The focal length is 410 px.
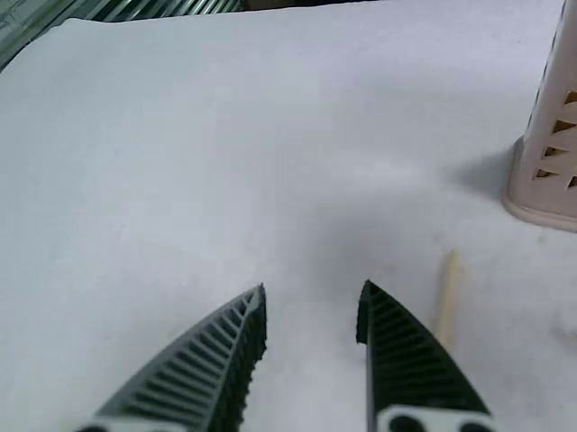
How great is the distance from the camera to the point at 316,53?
0.368 metres

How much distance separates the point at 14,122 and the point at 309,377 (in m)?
0.386

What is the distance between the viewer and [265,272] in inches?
9.24

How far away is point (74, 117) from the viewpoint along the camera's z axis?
1.255 ft

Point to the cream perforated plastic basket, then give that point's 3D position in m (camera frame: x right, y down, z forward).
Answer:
[550, 162], at (0.125, -0.026, 0.194)

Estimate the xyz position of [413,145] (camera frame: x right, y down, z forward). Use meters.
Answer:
(0.084, -0.048, 0.275)

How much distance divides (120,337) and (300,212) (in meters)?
0.127

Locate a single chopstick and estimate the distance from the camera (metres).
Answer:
(446, 292), 0.206 metres

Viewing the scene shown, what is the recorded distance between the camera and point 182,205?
28.2 centimetres

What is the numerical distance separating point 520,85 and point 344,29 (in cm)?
16.8

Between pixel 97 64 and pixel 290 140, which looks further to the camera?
pixel 97 64

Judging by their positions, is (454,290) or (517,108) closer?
(454,290)

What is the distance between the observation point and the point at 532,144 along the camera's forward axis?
0.195 metres

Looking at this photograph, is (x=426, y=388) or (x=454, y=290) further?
(x=454, y=290)

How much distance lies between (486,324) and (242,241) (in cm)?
14.0

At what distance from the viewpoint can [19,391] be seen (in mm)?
221

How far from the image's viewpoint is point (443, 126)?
0.279 m

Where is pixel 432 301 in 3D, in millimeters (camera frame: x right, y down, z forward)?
(72, 43, 204)

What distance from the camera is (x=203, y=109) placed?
1.146 ft
